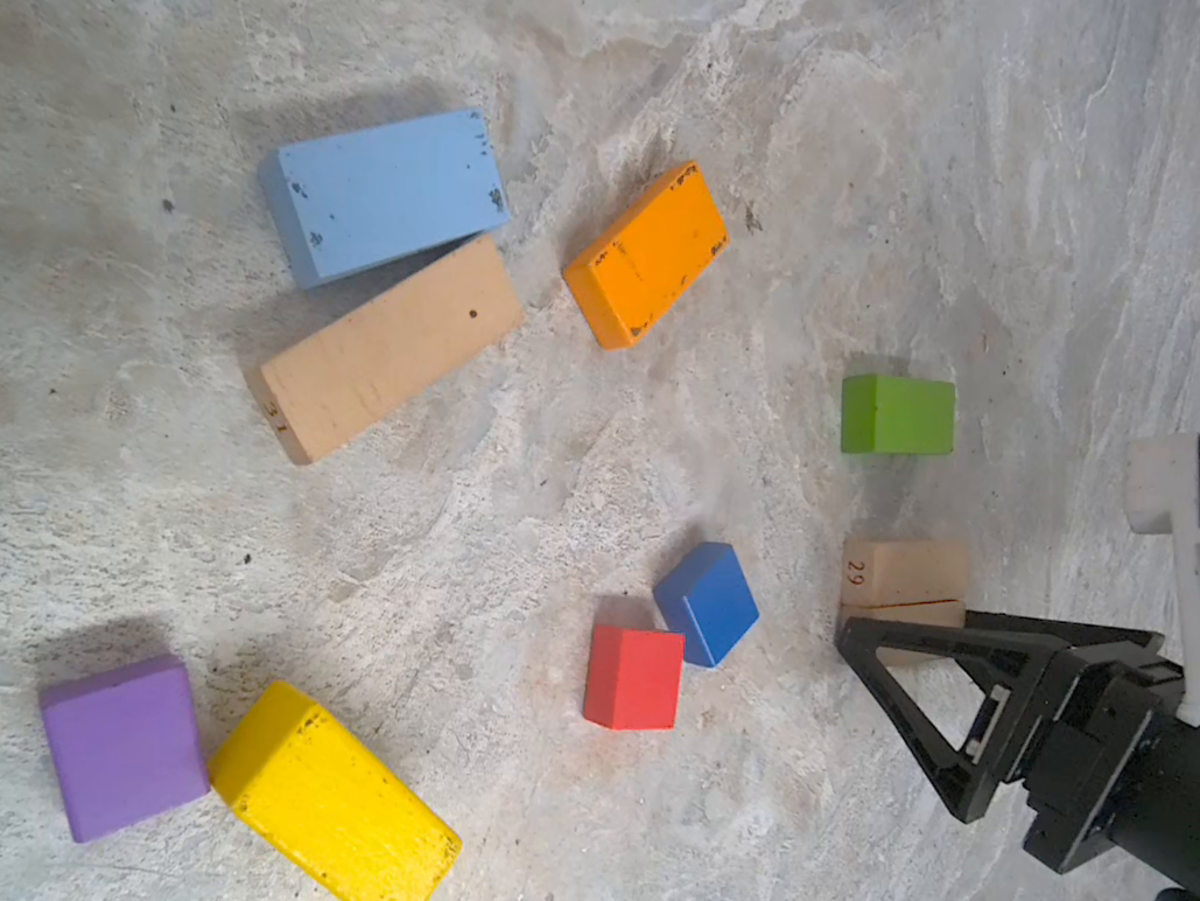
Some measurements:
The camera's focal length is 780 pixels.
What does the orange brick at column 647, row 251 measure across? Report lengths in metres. 0.03 metres
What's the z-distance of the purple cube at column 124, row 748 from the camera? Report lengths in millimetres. 170 millimetres
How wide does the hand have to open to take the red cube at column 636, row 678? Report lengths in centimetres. 3 centimetres
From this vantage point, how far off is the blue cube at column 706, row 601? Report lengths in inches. 11 inches
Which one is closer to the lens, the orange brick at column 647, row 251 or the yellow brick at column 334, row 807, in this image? The yellow brick
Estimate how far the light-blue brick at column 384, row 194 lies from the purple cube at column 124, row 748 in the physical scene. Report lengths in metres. 0.14 metres
